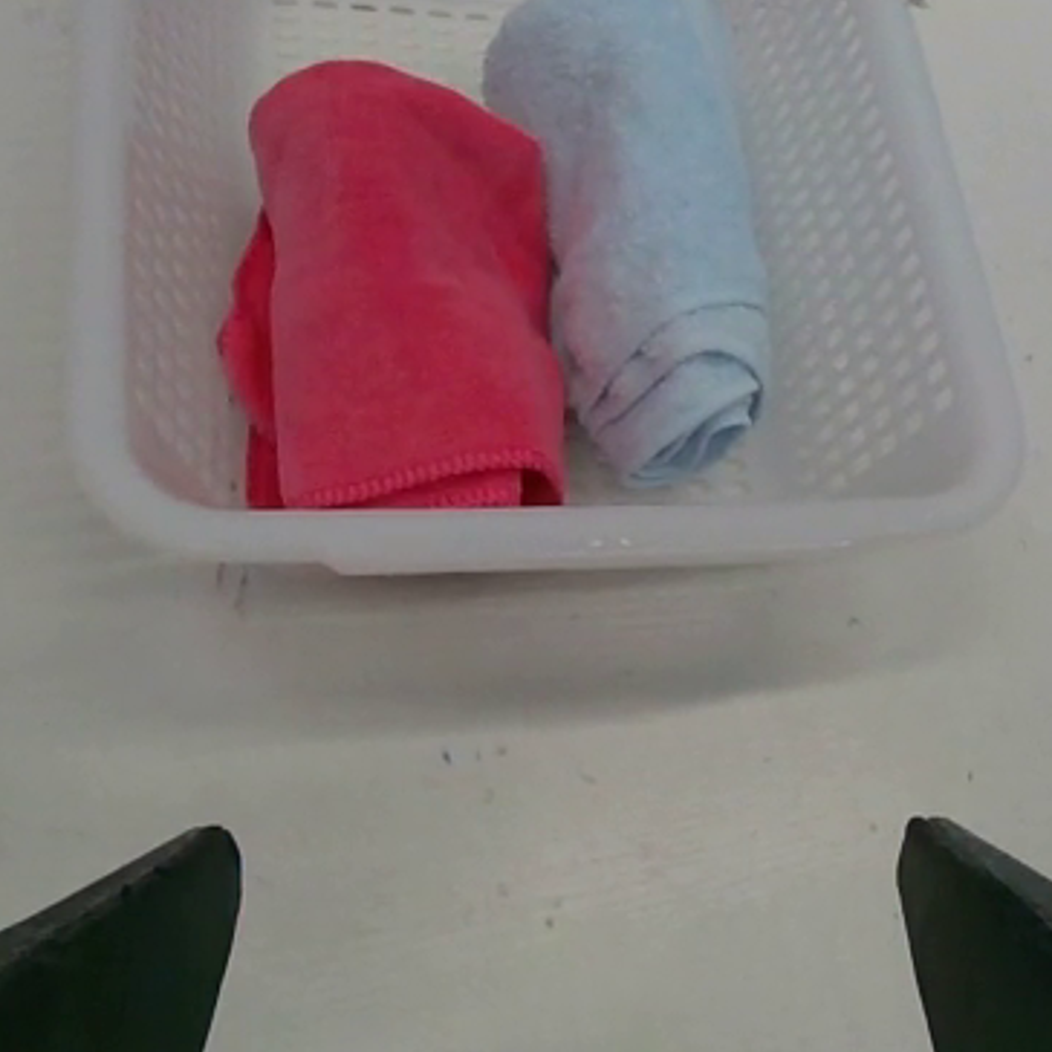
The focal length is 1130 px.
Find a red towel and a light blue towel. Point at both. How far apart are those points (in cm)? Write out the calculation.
Red towel: at (380, 342), depth ≈ 33.3 cm
Light blue towel: at (611, 65), depth ≈ 38.1 cm
Offset across the image ≈ 12.7 cm
Depth offset = 38.1 − 33.3 = 4.8 cm
Distance = √(offset across the image² + depth offset²) = √(12.7² + 4.8²) = 13.6 cm
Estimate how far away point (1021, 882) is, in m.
0.118
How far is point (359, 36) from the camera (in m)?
0.462
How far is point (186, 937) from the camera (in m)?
0.128
